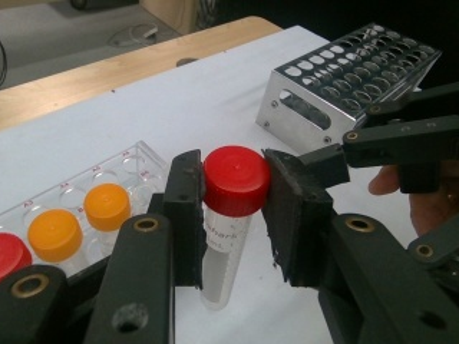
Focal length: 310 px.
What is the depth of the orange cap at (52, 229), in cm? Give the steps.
Physical span ≈ 2.2 cm
Edge pixels: (44, 212), (67, 258)
Span in the image = √((67 − 44)² + (258 − 212)²) = 51 px
Depth = focal length × physical span ÷ span in the image = 310 × 2.2 ÷ 51 = 13.4 cm
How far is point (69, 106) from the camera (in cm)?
36.6
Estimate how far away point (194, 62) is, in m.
0.462
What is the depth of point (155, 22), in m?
2.101
